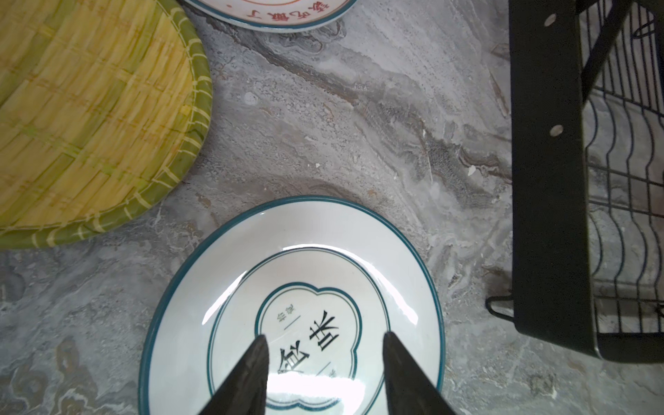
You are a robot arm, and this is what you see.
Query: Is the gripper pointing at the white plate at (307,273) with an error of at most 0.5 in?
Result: Nope
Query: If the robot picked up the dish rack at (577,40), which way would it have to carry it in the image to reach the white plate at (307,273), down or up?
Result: Down
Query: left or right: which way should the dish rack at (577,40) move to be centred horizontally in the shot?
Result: Left
